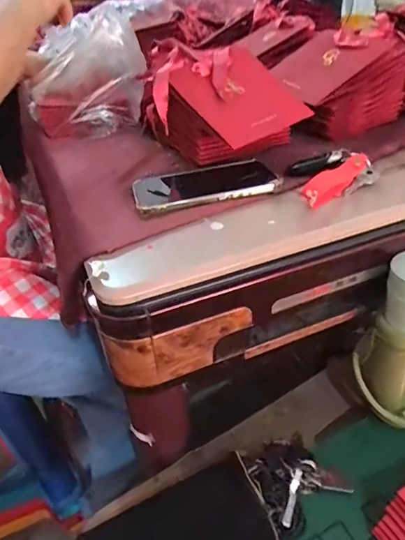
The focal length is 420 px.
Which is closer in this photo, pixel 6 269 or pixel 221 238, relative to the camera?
pixel 221 238

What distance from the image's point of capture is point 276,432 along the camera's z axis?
1.791ft

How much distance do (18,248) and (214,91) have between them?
0.38 m

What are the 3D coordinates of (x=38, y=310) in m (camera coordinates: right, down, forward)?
(-0.228, 0.056, 0.587)

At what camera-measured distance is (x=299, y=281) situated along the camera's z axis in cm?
42.1

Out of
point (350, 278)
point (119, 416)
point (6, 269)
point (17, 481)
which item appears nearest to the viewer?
point (350, 278)

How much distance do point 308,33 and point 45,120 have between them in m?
0.42

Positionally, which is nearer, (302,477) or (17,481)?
(302,477)

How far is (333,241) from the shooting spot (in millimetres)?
416

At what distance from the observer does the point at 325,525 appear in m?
0.44

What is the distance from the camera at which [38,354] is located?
593 mm

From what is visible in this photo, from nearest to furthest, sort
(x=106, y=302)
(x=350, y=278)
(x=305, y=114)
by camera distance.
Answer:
(x=106, y=302) → (x=350, y=278) → (x=305, y=114)

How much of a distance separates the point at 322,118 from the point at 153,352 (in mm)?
404

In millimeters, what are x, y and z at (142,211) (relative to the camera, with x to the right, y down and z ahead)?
(-62, -61, 437)

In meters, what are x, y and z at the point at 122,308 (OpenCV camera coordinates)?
(-0.069, 0.033, 0.363)

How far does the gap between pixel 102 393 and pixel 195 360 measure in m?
0.29

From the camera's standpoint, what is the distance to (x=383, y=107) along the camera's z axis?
0.59 meters

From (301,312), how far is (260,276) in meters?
0.11

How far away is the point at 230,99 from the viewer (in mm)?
514

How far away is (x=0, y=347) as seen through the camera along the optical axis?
0.56 m

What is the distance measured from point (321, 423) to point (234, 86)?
44.4cm

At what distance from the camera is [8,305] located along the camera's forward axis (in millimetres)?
574
